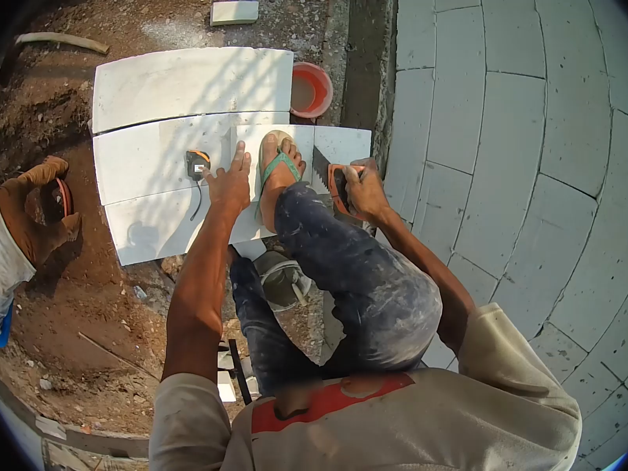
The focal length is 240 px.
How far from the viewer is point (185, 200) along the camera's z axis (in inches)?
23.86

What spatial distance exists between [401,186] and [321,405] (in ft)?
2.74

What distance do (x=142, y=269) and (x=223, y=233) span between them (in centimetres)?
94.4

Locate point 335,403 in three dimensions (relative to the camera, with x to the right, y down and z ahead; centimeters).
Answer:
(2.1, 18.4, 21.7)

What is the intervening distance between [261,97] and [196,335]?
0.61 m

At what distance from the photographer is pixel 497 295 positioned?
558 mm

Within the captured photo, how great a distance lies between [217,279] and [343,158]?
51.1 centimetres

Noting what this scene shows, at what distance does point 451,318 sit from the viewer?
1.087 ft

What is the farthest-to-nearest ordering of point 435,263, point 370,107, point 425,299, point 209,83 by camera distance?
point 370,107
point 209,83
point 435,263
point 425,299

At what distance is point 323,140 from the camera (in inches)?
24.95

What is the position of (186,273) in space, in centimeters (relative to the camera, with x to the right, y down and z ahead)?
(-16.9, 5.0, 28.5)

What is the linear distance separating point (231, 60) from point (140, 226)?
52.1 centimetres

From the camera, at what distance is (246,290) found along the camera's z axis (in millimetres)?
888

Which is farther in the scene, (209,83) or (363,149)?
(363,149)

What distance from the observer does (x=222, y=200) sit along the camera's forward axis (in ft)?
1.34

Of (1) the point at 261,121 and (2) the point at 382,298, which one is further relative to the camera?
(1) the point at 261,121

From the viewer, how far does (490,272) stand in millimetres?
577

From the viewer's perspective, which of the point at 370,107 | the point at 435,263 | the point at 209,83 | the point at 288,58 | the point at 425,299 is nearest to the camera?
the point at 425,299

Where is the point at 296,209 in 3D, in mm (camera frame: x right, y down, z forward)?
(-31, -47, 436)

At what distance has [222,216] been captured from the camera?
383 mm

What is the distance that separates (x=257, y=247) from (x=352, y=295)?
92.1 cm

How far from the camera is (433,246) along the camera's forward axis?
2.577 feet
